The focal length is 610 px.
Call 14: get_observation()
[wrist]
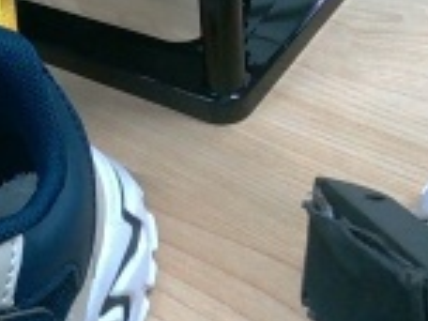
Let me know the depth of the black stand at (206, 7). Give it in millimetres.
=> 234
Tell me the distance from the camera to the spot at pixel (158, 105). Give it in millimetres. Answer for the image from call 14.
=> 279
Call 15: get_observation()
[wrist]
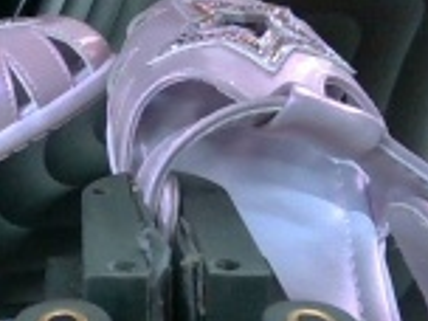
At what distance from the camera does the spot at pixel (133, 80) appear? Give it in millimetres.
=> 147
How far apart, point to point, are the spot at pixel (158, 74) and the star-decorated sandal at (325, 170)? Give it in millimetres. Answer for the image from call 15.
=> 42
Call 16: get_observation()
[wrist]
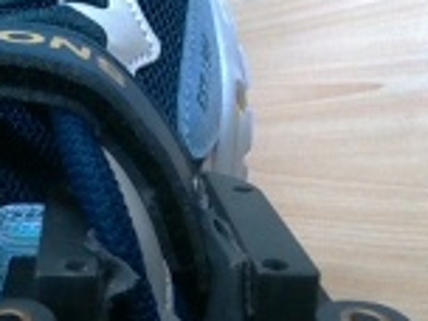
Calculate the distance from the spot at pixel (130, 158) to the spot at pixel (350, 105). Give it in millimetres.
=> 228
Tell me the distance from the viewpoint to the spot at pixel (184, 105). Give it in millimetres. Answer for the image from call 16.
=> 137
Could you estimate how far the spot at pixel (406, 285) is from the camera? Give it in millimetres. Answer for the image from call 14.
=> 77
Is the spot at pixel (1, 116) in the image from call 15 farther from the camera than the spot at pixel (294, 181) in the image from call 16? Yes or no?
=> no
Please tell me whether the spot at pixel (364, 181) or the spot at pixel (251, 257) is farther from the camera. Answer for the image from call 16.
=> spot at pixel (364, 181)
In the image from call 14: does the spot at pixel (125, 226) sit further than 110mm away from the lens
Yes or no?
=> yes
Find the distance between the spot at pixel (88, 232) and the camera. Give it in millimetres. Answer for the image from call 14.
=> 151
